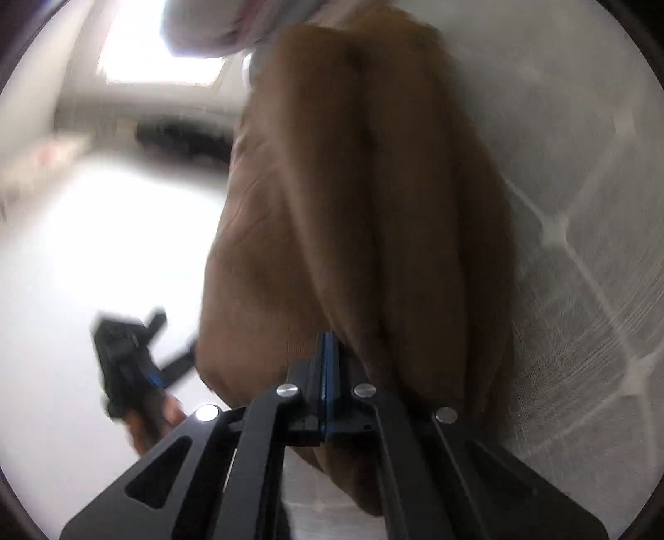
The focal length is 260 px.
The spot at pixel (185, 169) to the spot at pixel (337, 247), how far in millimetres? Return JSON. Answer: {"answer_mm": 2072}
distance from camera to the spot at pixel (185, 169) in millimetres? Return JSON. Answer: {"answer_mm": 1610}
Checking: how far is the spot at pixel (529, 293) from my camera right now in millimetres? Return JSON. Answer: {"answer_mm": 76}
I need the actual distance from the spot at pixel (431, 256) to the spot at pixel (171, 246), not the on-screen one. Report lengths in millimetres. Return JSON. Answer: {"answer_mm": 1468}
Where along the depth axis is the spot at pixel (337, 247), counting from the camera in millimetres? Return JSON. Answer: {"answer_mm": 89}
